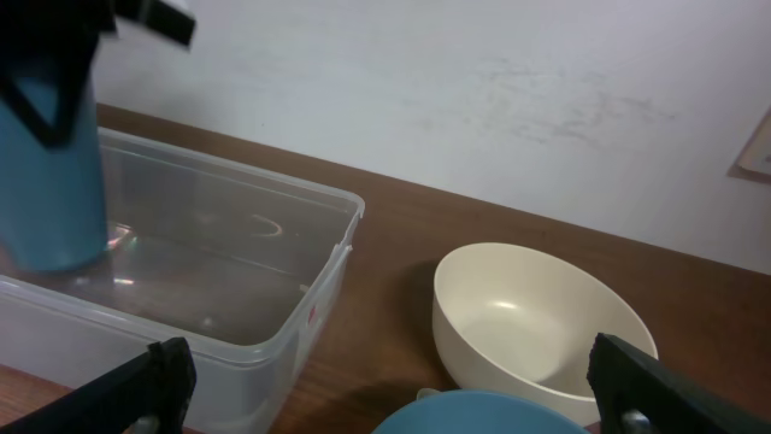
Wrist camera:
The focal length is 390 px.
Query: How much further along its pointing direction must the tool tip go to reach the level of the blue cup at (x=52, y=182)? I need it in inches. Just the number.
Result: 7.7
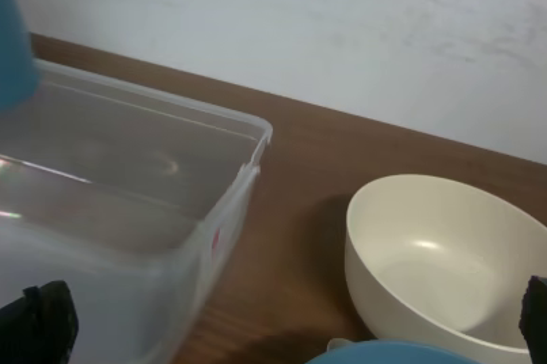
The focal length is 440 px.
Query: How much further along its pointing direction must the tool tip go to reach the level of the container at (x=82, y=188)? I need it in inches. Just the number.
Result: 10.2
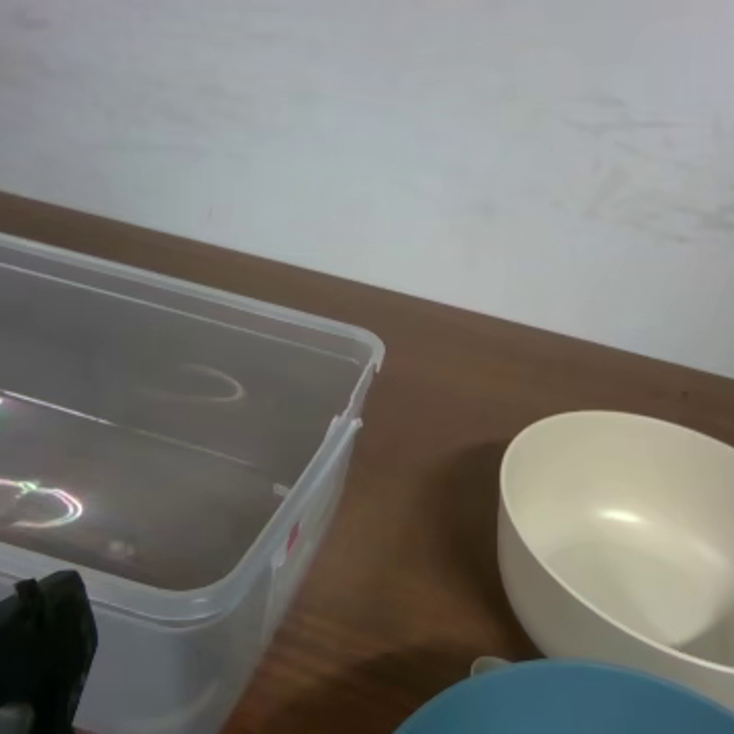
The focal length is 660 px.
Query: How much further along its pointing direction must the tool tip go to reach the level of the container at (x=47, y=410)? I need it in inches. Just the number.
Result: 10.7
